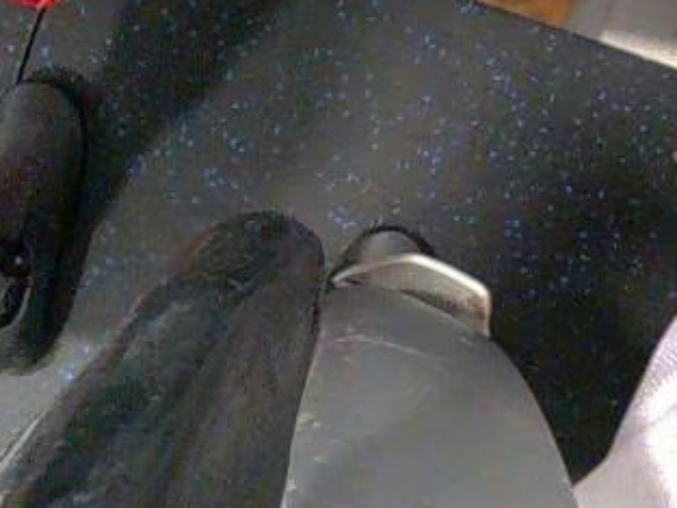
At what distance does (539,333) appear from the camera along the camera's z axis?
612 mm

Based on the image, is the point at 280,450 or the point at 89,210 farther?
the point at 89,210

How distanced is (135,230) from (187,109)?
0.301 feet

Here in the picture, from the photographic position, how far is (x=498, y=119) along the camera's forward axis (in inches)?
23.52

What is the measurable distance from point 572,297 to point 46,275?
1.177 feet

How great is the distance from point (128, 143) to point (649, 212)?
369 millimetres

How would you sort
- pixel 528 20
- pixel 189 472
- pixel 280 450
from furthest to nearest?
pixel 528 20 → pixel 280 450 → pixel 189 472

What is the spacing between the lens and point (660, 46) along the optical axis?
2.430ft

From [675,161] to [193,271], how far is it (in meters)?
0.565

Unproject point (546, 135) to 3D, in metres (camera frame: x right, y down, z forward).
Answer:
(0.145, -0.083, 0.594)

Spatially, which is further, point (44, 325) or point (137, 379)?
point (44, 325)

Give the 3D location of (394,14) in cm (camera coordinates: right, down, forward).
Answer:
(3.9, -16.8, 59.8)

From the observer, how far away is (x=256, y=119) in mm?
617

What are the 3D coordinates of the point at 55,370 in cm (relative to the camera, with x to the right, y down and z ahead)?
(-19.3, 7.9, 64.9)

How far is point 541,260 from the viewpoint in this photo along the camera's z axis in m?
0.605

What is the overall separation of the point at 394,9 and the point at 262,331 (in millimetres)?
549

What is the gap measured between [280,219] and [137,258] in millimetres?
557

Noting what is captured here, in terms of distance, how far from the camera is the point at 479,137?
60.0cm

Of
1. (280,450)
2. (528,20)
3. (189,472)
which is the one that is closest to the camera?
(189,472)

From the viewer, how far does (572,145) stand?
1.945 ft

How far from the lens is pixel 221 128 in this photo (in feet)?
2.034

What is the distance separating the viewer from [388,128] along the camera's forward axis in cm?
60.7
